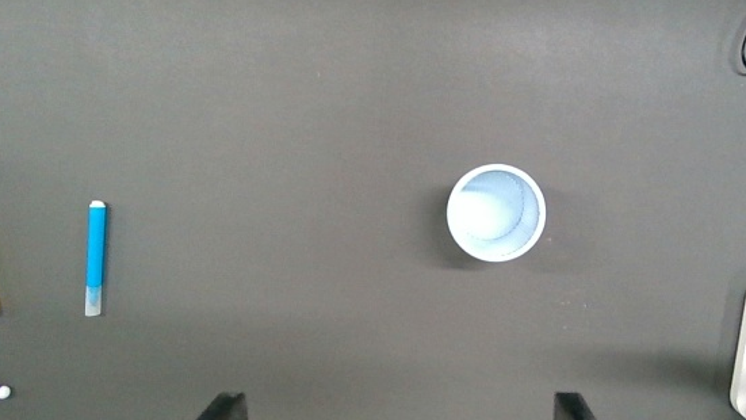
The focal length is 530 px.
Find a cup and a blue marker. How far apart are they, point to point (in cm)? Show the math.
Cup: pixel (497, 212), depth ≈ 56.4 cm
Blue marker: pixel (98, 207), depth ≈ 58.2 cm
Difference across the image ≈ 44.4 cm
Depth difference = 58.2 − 56.4 = 1.8 cm
Total distance = √(difference across the image² + depth difference²) = √(44.4² + 1.8²) = 44.4 cm
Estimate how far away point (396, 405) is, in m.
0.611
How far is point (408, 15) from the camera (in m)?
0.553
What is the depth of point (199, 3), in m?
0.558
